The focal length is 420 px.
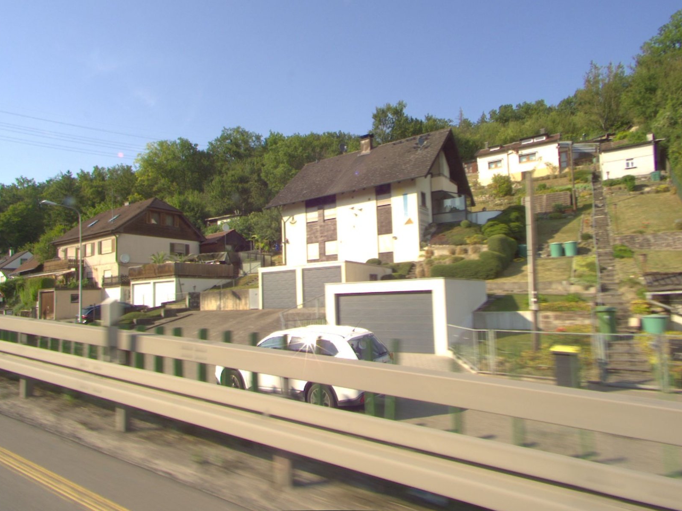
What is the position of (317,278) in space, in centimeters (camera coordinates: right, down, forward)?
(-133, 124, 2294)

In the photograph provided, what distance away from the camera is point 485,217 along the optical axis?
1282 inches

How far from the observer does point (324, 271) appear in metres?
22.7

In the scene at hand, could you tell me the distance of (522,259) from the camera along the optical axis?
27880 millimetres

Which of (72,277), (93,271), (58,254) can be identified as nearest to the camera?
(72,277)

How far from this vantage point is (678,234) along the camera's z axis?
83.4ft

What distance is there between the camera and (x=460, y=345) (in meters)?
13.6

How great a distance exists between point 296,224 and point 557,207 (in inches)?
866

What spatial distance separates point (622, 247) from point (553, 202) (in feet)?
37.7

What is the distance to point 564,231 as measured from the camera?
105 feet

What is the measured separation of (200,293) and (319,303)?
13103 millimetres

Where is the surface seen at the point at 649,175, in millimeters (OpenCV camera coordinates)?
(30007, -7469, 41781)

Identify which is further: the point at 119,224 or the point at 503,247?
the point at 119,224

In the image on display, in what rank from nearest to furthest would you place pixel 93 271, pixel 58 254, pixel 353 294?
pixel 353 294, pixel 93 271, pixel 58 254

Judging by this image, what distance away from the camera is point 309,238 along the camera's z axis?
33814 mm

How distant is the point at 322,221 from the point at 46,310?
24.1 m

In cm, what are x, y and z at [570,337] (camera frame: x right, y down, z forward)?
(671, 229, 1239)

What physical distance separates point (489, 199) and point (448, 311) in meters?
36.6

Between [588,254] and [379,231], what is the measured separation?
13497 mm

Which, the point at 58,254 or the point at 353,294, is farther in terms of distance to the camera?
the point at 58,254

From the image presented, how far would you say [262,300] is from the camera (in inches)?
978

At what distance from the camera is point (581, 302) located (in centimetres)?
1667

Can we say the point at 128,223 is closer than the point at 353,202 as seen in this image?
No
